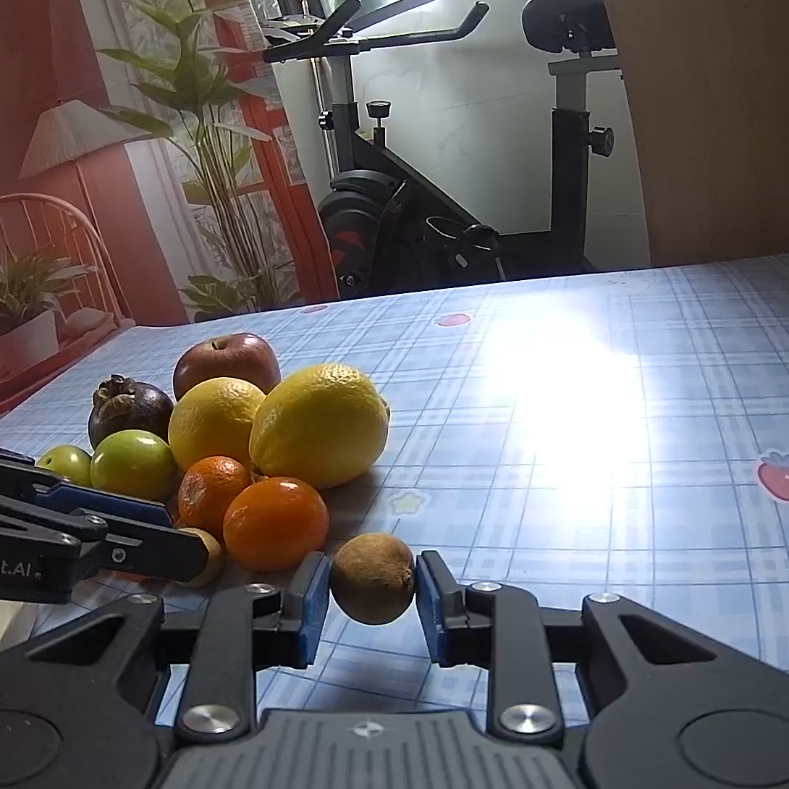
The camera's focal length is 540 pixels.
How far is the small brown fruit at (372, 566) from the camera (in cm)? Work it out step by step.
Real size: about 2.5 cm
Opposite edges: (372, 533), (372, 624)
Size in pixels = 624 - 533 = 91 px
Distance from the camera = focal length * real size / size in pixels = 540 * 2.5 / 91 = 14.8 cm
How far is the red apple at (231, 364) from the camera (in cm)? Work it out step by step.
Real size: about 6.3 cm
Opposite edges: (175, 369), (277, 361)
Size in pixels = sqrt((277 - 175)^2 + (369 - 361)^2) = 102 px
Distance from the camera = focal length * real size / size in pixels = 540 * 6.3 / 102 = 33.4 cm
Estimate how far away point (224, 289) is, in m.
1.121
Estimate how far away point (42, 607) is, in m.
0.228
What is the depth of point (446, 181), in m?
1.329
